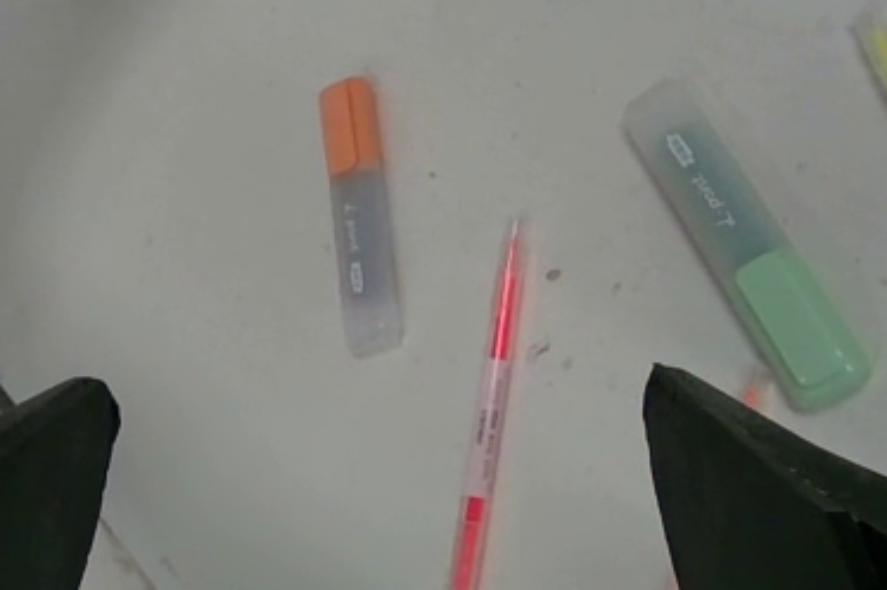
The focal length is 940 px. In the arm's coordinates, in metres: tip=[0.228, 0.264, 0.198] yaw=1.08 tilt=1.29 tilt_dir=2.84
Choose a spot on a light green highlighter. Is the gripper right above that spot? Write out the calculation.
Light green highlighter: at (798, 328)
Where the gripper would land: (712, 502)
Gap right in the image ≈ 0.036 m
Gap up in the image ≈ 0.045 m
Image right, in the arm's axes = (cos(yaw), sin(yaw)) = (cos(1.08), sin(1.08)) = (0.471, 0.882)
Image up, in the arm's axes = (-sin(yaw), cos(yaw)) = (-0.882, 0.471)
Move = gap right · image right + gap up · image up = 0.036 · (0.471, 0.882) + 0.045 · (-0.882, 0.471) = (-0.023, 0.053) m
Target = tip + move = (0.228, 0.264) + (-0.023, 0.053) = (0.205, 0.317) m
Length of the move = √((-0.023)² + 0.053²) = 0.058 m
Lined up (within 0.02 m)? 0.058 ≥ 0.02, so no
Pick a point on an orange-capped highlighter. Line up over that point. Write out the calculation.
Orange-capped highlighter: at (349, 107)
Where the gripper would land: (712, 502)
Gap right in the image ≈ -0.123 m
Gap up in the image ≈ 0.169 m
Image right, in the arm's axes = (cos(yaw), sin(yaw)) = (cos(1.08), sin(1.08)) = (0.471, 0.882)
Image up, in the arm's axes = (-sin(yaw), cos(yaw)) = (-0.882, 0.471)
Move = gap right · image right + gap up · image up = -0.123 · (0.471, 0.882) + 0.169 · (-0.882, 0.471) = (-0.207, -0.029) m
Target = tip + move = (0.228, 0.264) + (-0.207, -0.029) = (0.021, 0.235) m
Length of the move = √((-0.207)² + (-0.029)²) = 0.209 m
Lined up already (within 0.02 m)? 0.209 ≥ 0.02, so no
